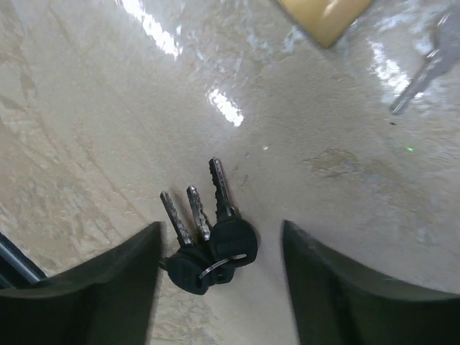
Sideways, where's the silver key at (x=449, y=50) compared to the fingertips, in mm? right 89 millimeters
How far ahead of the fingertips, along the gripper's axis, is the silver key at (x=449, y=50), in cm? around 3.6 centimeters
